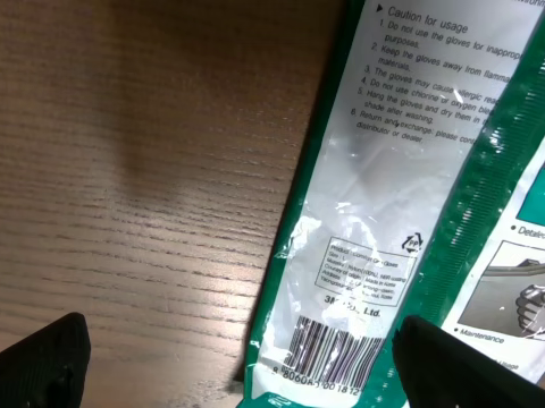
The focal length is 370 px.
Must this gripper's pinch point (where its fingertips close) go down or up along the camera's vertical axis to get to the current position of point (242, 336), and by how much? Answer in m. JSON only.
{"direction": "down", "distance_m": 0.026}

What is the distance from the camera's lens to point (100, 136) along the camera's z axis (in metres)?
0.129

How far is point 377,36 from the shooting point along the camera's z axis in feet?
0.390

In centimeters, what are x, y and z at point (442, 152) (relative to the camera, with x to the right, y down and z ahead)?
(5.8, -1.8, 13.2)

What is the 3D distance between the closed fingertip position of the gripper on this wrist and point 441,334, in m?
0.048

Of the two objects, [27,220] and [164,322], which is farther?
[164,322]

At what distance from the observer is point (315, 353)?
0.525 feet

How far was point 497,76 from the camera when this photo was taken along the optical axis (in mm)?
123

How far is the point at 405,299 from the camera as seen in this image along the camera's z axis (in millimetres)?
152

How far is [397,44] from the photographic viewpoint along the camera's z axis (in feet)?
0.392

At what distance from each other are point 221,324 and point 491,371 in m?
0.116

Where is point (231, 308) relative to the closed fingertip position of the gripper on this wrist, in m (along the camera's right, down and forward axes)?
(-0.009, 0.012, 0.066)

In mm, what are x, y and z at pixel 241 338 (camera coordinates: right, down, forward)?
(-15, 61, 166)

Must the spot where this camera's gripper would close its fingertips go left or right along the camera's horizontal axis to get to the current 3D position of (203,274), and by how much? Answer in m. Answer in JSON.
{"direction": "left", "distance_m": 0.020}

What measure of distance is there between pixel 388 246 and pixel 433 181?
0.028 m

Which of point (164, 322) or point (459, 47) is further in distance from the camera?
point (164, 322)

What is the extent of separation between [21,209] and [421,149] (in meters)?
0.151

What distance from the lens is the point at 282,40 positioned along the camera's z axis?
0.126 meters

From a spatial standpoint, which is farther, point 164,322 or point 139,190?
point 164,322

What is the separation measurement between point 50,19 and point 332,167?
0.108m

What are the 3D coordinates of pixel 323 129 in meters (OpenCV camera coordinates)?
(0.017, -0.026, 0.131)

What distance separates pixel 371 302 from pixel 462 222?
1.79 inches

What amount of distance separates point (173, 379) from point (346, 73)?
153 millimetres

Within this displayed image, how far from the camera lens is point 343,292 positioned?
0.151m

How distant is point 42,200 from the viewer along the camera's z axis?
0.442ft
